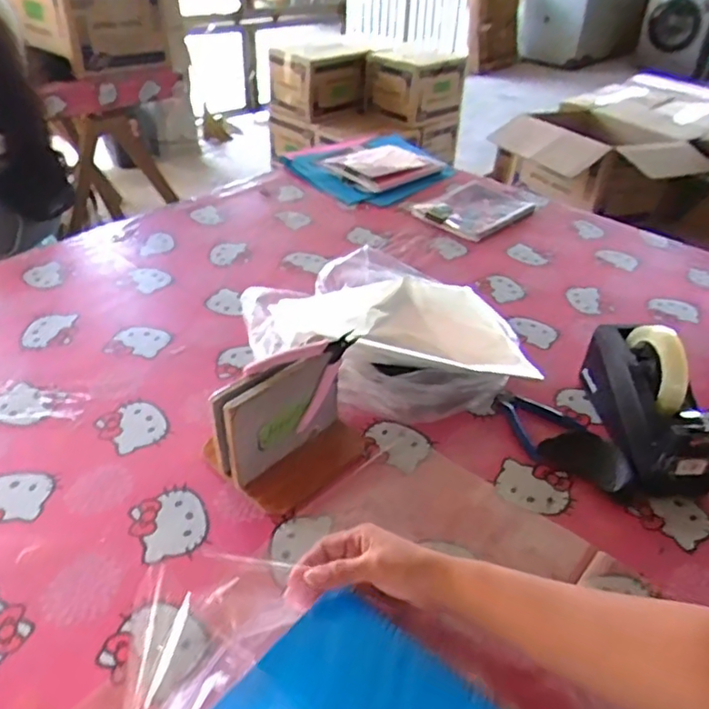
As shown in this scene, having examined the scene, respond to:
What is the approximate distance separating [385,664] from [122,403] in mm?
454

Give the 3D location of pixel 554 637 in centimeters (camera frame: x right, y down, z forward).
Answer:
(14.0, 19.9, 42.6)

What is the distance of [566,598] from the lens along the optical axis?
1.448 feet

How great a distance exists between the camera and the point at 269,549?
0.591m

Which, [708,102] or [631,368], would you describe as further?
[708,102]

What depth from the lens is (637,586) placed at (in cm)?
57.8

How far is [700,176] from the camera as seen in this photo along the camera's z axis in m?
1.915

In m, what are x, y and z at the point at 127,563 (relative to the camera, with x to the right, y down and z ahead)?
(-0.213, 0.196, 0.569)

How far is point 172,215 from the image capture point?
44.52 inches

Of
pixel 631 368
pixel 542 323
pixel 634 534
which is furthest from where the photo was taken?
pixel 542 323

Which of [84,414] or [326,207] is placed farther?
[326,207]

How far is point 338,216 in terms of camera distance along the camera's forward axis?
1.195 metres

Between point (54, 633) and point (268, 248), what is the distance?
703 mm

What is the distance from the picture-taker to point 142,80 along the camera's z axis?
189.9cm

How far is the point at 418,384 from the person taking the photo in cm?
72.7

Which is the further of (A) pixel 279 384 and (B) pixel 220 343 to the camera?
(B) pixel 220 343

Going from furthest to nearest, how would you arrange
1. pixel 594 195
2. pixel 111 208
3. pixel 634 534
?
pixel 111 208, pixel 594 195, pixel 634 534

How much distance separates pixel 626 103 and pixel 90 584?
8.237 feet

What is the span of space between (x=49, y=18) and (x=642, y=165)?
1855mm

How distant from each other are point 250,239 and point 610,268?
641 mm

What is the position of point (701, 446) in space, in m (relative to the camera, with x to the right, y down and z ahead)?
(0.352, 0.094, 0.615)

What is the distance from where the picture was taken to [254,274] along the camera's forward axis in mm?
994

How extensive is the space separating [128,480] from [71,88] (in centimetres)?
156.7
